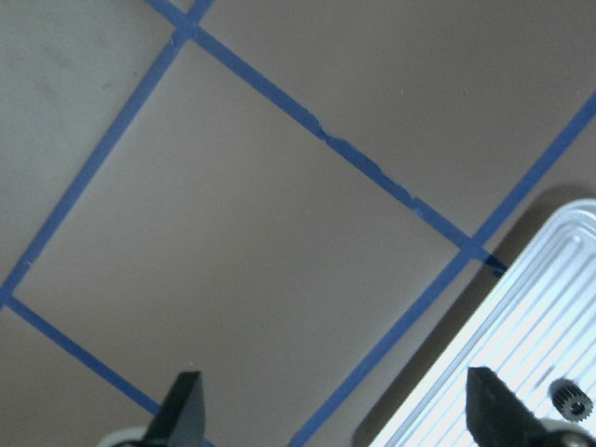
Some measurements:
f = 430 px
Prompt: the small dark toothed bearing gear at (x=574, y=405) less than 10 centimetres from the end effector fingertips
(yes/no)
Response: No.

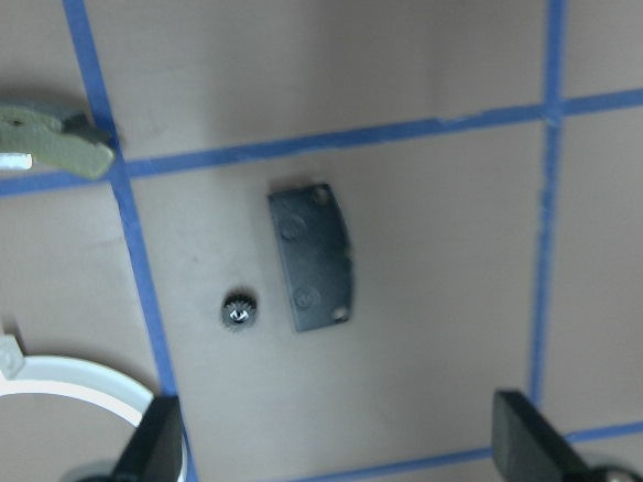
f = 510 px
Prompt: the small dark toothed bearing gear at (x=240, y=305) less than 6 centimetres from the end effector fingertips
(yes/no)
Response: No.

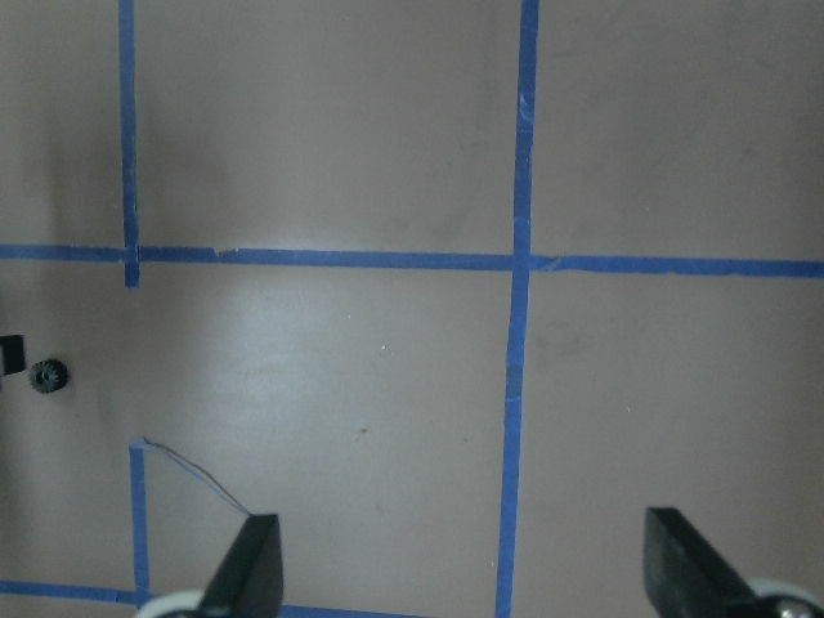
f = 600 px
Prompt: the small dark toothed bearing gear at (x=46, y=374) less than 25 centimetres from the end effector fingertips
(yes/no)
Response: No.

